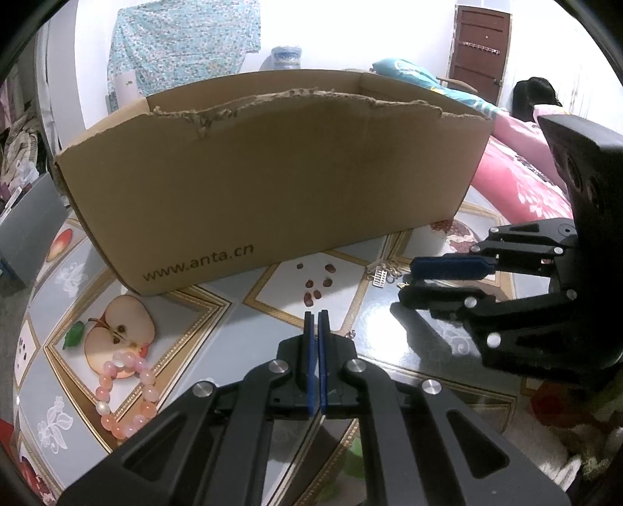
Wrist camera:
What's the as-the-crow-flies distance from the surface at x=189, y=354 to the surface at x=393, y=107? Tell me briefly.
approx 17.2 centimetres
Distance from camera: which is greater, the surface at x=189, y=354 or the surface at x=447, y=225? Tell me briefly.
Looks like the surface at x=447, y=225.
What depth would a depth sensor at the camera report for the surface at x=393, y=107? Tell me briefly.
Roughly 9.9 centimetres from the viewpoint.
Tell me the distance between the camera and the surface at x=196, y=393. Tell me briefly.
Approximately 6.3 centimetres.
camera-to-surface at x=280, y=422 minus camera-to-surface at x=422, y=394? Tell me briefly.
It's 3.3 centimetres farther away.
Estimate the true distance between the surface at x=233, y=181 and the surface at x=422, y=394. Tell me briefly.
Approximately 11.5 centimetres.
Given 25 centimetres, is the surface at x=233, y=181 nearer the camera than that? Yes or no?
yes
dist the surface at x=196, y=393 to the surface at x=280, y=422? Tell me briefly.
Around 5.3 centimetres.
